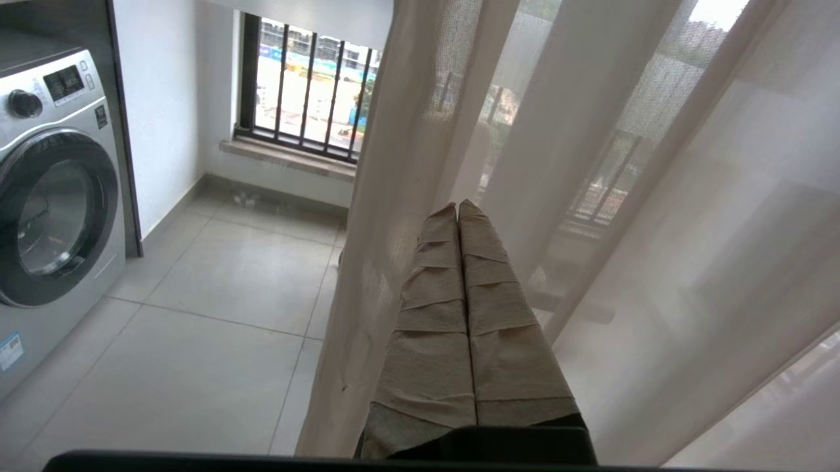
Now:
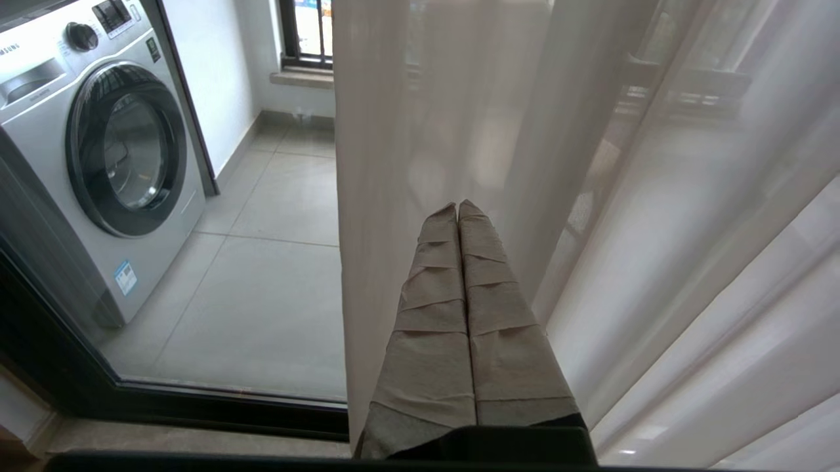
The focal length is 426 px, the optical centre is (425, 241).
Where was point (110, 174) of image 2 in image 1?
[20, 235]
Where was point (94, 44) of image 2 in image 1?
[37, 112]
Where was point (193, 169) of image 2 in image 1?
[118, 231]
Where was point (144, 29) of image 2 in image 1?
[95, 97]
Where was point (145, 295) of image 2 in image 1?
[28, 370]
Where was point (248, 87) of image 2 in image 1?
[195, 151]
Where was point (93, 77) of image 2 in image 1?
[29, 143]
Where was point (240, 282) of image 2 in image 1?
[147, 360]
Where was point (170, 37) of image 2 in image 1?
[121, 101]
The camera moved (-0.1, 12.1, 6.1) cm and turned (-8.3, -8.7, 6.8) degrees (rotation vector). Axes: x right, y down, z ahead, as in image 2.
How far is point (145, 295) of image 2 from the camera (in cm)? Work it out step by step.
In image 1: (28, 370)
Lens distortion: small
With the camera's turn undone = (28, 370) rotated by (8.3, 8.7, -6.8) degrees = (157, 330)
Disparity in y = 330 - 295 = 35 px
Pixels from centre = 330 - 241 = 89 px
Depth = (focal length × move down - pixels from centre × move ahead) / disparity = (426 × 12.1 - 89 × 6.1) / 35 = (5154.6 - 542.9) / 35 = 4611.7 / 35 = 131.8 cm
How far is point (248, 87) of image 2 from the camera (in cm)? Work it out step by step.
In image 1: (195, 151)
Lens distortion: small
With the camera's turn undone = (195, 151) rotated by (8.3, 8.7, -6.8) degrees = (254, 117)
Disparity in y = 117 - 87 = 30 px
Pixels from centre = 117 - 241 = -124 px
Depth = (focal length × move down - pixels from centre × move ahead) / disparity = (426 × 12.1 - (-124) × 6.1) / 30 = (5154.6 - (-756.4)) / 30 = 5911 / 30 = 197.0 cm
